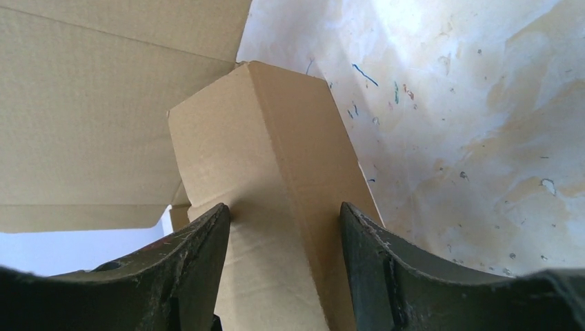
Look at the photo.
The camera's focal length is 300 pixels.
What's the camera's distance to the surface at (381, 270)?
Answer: 8.3 centimetres
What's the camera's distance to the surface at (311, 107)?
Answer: 17.6 centimetres
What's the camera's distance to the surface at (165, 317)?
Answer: 7.1 centimetres
